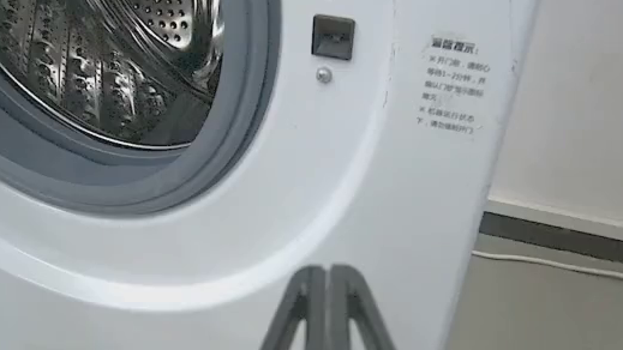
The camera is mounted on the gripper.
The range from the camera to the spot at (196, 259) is 45.0 centimetres.
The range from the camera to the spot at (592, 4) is 77.4 centimetres.
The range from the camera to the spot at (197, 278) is 45.7 centimetres.
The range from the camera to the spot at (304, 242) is 39.0 centimetres.
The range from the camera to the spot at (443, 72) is 29.8 centimetres.
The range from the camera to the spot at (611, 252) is 90.3 centimetres.
